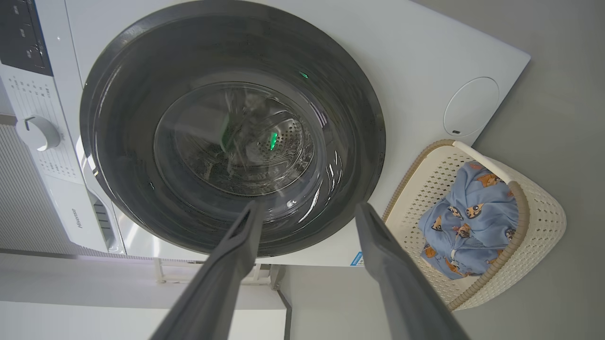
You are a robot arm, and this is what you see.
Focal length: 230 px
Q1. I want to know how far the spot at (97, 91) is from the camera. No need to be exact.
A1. Estimated at 29 centimeters.

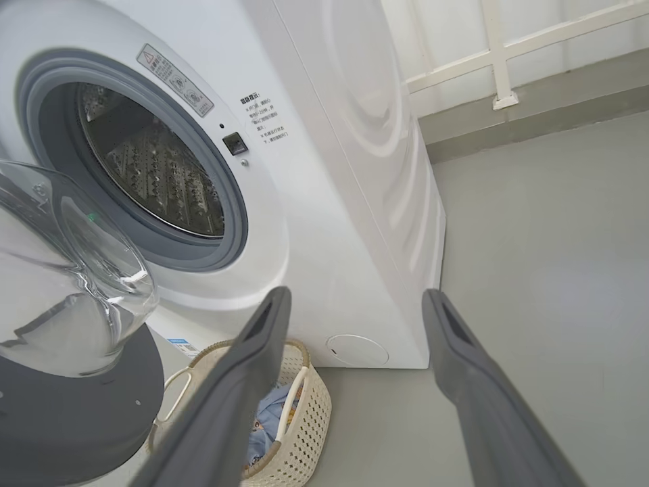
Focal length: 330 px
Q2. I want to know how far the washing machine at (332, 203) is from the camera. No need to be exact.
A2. Estimated at 35 centimeters.

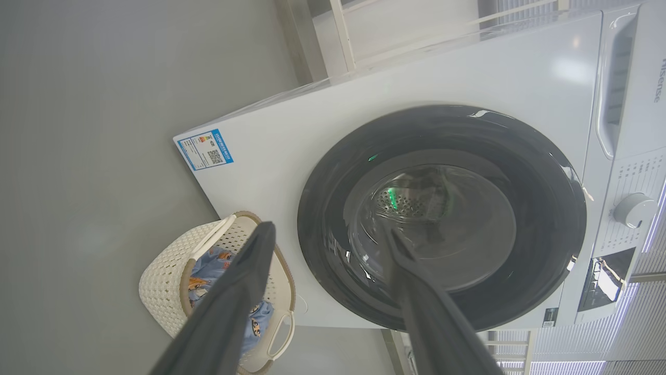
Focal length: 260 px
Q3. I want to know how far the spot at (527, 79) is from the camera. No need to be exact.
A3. Estimated at 31 centimeters.

